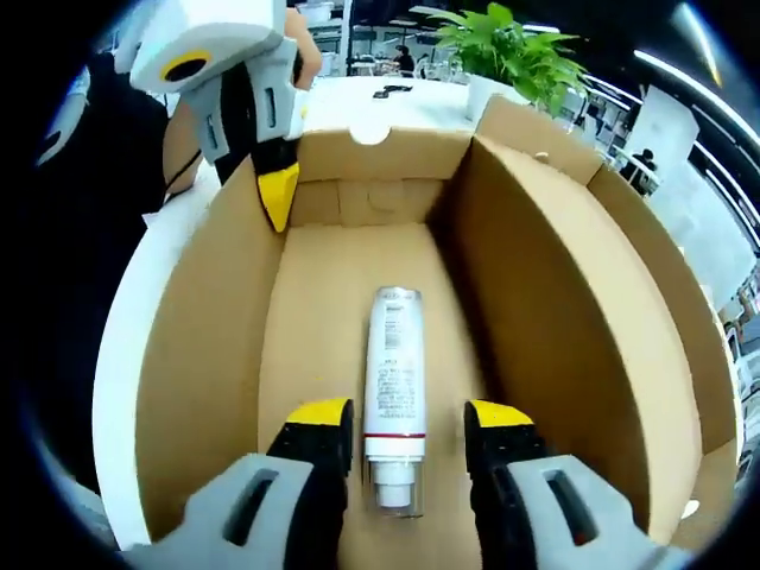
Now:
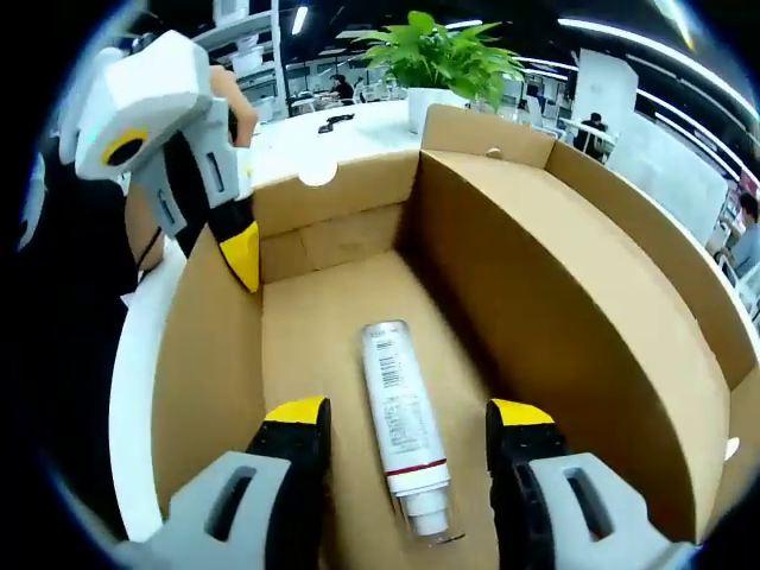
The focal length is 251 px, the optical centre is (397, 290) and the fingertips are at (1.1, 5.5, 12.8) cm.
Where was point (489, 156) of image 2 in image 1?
[538, 158]
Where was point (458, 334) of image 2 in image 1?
[466, 314]
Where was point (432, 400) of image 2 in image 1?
[427, 372]
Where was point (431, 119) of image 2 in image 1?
[491, 107]
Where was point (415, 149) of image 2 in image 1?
[468, 132]
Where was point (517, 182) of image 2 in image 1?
[558, 190]
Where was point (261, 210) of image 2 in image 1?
[306, 155]
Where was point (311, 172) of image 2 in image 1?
[362, 131]
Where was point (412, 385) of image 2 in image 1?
[411, 353]
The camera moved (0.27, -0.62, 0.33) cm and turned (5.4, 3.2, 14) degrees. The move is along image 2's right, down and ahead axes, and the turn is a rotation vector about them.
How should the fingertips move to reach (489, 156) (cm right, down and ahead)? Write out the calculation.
In image 1: (538, 158)
Lens distortion: too large to triangulate
Depth by eye ≈ 19.0 cm
Right of the camera ≈ 8.2 cm
Down from the camera ≈ -12.0 cm
From the fingertips = (right, down, depth) - fingertips = (8.2, -12.0, 19.0) - (1.1, 5.5, 12.8) = (7.1, -17.5, 6.2) cm
Between the fingers? no
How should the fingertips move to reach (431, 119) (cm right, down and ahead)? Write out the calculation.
In image 1: (491, 107)
Lens distortion: too large to triangulate
Depth by eye ≈ 15.6 cm
Right of the camera ≈ 2.5 cm
Down from the camera ≈ -12.9 cm
From the fingertips = (right, down, depth) - fingertips = (2.5, -12.9, 15.6) - (1.1, 5.5, 12.8) = (1.4, -18.4, 2.8) cm
Between the fingers? no
